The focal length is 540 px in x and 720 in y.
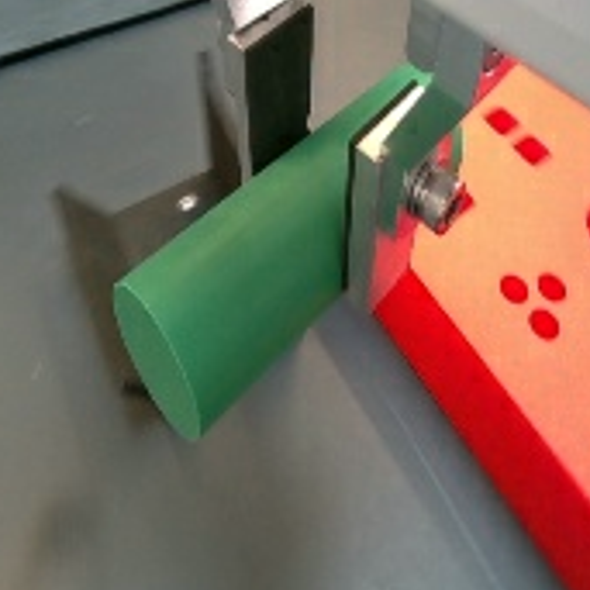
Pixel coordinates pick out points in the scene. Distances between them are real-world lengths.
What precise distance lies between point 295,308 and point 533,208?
21.6cm

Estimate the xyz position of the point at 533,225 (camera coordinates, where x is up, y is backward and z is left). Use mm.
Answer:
(28, -297, -131)

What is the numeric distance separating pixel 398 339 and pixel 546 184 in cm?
11.0

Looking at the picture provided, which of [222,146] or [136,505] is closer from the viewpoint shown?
[136,505]

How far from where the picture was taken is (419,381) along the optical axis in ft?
1.000

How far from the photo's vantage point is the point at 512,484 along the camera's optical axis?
261 millimetres

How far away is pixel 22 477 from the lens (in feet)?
0.886

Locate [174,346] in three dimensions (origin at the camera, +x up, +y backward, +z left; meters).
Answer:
(-0.009, -0.120, 0.027)

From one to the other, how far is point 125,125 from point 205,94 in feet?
0.329

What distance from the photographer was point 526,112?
34.6 cm

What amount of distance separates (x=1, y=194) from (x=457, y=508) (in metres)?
0.327

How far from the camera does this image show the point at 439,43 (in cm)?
10.4

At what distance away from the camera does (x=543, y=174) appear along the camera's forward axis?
31.8 centimetres

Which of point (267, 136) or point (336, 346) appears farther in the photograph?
point (336, 346)

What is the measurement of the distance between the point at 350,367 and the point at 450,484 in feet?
0.238

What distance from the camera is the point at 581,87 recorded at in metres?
0.064

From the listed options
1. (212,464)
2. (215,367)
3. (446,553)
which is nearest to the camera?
(215,367)

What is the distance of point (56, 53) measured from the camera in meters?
0.450

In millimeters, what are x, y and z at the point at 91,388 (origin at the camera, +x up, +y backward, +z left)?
(-39, -297, 113)

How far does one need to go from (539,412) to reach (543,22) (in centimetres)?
20.3

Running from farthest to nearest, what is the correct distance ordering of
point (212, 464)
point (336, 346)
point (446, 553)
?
point (336, 346), point (212, 464), point (446, 553)

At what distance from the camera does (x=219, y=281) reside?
0.127m

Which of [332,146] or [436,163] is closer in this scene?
[436,163]
